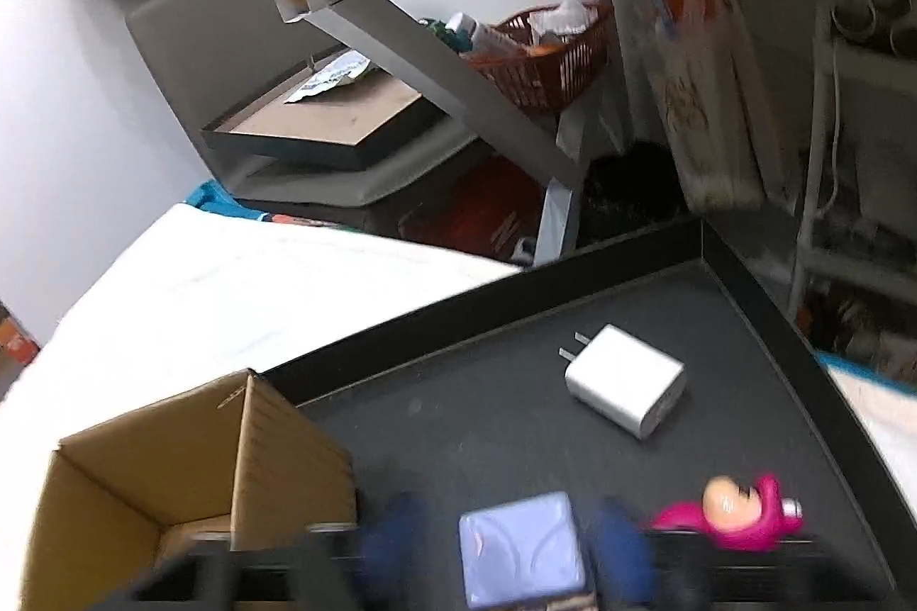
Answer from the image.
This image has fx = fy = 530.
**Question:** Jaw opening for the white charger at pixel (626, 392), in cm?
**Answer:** 5.1 centimeters.

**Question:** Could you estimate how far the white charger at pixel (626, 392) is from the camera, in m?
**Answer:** 0.233 meters.

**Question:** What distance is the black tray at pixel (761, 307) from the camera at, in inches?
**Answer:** 9.5 inches.

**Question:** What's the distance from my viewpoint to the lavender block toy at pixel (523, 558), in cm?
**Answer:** 17.6 centimeters.

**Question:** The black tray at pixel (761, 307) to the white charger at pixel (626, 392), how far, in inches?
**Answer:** 3.3 inches.

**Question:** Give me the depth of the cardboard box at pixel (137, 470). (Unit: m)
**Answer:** 0.224 meters.

